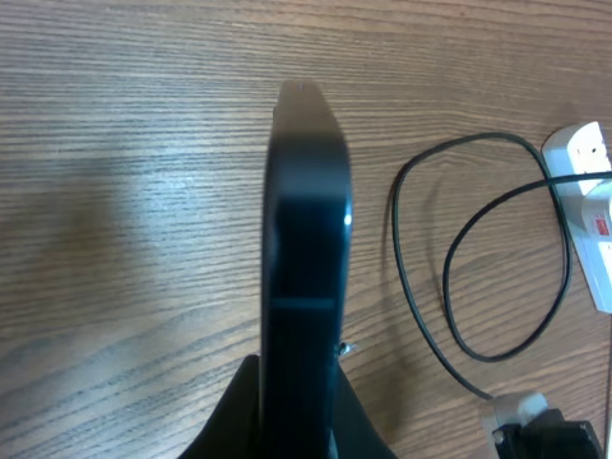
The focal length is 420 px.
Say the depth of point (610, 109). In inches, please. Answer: approximately 19 in
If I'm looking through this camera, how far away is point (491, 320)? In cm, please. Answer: approximately 38 cm
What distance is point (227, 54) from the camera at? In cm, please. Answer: approximately 25 cm
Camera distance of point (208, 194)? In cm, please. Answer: approximately 25 cm
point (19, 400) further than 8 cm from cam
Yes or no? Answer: yes
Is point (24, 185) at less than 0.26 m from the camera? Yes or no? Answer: yes
